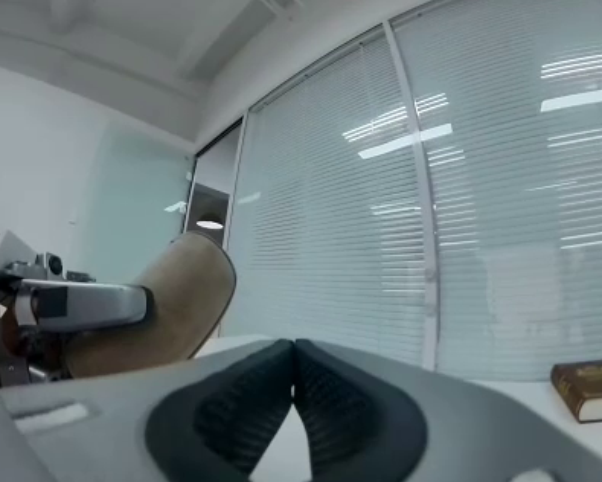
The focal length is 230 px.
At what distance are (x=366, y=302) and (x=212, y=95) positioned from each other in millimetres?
2788

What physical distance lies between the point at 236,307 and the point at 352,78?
134.1cm

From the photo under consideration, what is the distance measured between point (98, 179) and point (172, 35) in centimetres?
192.7

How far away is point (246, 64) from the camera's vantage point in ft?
6.058

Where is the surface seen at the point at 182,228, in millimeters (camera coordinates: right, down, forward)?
(-1171, -117, 2104)

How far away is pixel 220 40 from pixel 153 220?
2161mm

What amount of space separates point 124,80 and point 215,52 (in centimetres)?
112.3

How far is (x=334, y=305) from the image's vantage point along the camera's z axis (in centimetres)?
83.0

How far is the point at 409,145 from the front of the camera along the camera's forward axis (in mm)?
738

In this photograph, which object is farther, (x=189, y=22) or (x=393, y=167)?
(x=189, y=22)

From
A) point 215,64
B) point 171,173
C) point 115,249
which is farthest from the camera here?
point 215,64

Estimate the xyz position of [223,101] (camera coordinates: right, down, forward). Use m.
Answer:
(-0.775, -1.393, 1.992)

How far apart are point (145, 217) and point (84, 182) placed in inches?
24.74

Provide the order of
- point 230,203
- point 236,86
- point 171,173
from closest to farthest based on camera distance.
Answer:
point 230,203, point 236,86, point 171,173

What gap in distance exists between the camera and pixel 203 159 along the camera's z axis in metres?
2.240

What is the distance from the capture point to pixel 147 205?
1867 millimetres

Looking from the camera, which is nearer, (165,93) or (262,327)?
(262,327)

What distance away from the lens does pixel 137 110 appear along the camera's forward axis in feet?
6.218

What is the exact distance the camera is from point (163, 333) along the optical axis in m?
0.143

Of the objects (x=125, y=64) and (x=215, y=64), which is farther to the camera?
(x=215, y=64)

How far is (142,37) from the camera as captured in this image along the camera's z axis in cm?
180.0

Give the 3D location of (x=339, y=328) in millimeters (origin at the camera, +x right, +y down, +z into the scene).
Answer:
(136, 313, 797)

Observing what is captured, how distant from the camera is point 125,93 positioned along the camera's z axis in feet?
5.878
